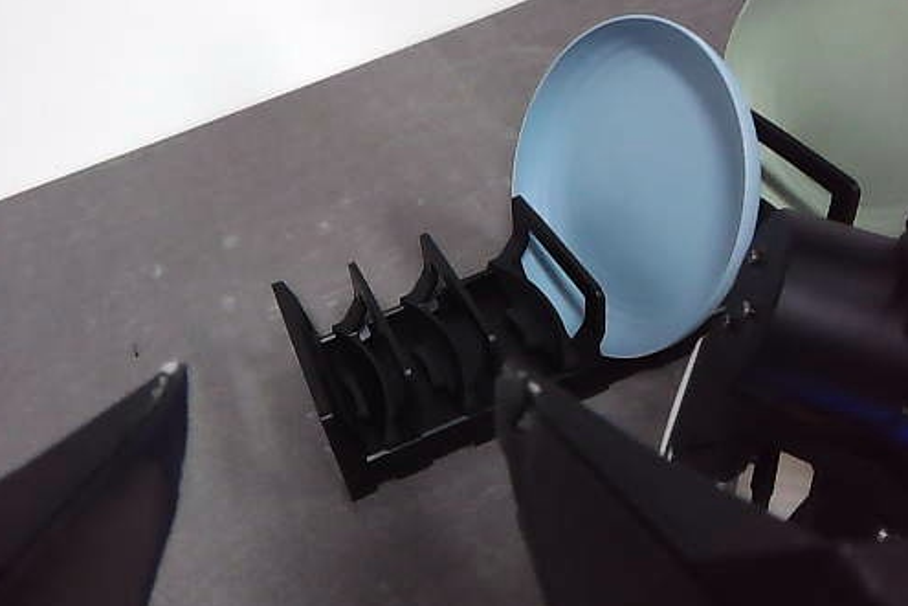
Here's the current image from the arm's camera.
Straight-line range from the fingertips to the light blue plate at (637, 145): 43.4 cm.
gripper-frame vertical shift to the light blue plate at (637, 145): Down 6.4 cm.
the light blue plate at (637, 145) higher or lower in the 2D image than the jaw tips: Higher.
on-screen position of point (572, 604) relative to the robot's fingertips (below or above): Below.
